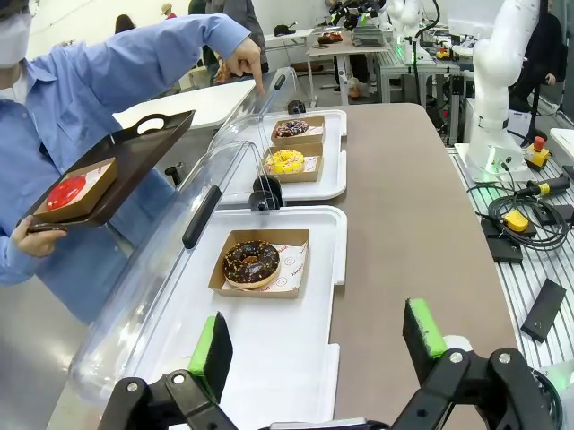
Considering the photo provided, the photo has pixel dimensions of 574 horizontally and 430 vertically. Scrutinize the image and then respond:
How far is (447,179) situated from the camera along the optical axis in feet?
2.110

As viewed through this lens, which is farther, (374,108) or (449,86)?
(449,86)

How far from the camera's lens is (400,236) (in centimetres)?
54.2

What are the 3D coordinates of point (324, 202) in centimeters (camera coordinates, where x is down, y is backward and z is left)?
(-3.5, -64.7, -7.5)

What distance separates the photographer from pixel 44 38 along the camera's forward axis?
318.0cm

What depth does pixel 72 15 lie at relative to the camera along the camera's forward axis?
3135 mm

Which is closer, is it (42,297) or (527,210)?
(527,210)

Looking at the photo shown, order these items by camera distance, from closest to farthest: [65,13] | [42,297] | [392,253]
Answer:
[392,253], [42,297], [65,13]

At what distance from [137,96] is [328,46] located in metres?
2.003

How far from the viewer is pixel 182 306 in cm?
49.2

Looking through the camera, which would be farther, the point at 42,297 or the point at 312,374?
the point at 42,297

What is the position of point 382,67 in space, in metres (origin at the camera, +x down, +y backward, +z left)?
(-1.104, -2.117, -0.695)

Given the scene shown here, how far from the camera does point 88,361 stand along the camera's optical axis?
253mm

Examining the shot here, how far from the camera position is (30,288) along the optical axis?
1955 mm

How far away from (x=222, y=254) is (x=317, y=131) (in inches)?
20.08

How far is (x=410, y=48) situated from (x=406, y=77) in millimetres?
320

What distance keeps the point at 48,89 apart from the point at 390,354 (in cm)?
73.0

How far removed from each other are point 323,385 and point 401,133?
0.706 meters

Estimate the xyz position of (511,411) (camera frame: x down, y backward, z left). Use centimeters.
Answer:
(5.5, -6.5, -6.4)

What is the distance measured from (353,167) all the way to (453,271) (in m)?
0.354

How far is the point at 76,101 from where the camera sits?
0.519m

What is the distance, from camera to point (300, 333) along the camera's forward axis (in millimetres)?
423

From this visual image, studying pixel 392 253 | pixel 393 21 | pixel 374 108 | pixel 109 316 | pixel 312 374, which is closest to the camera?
pixel 109 316
